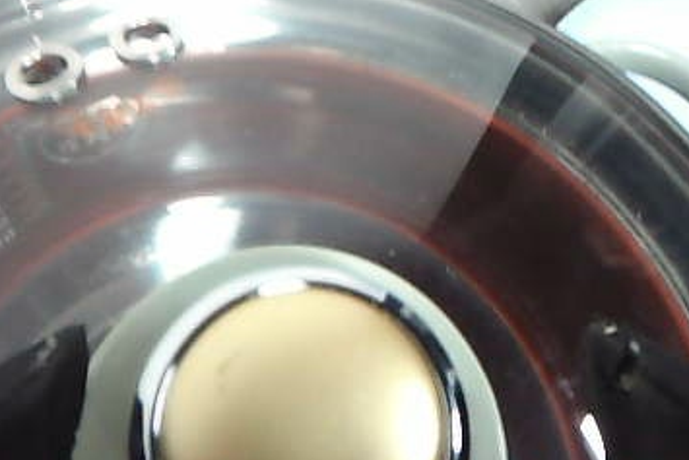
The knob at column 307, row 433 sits 1.8 cm from the gripper's fingertips.
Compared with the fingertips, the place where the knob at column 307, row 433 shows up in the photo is lower.
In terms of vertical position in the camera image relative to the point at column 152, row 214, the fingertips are further down.
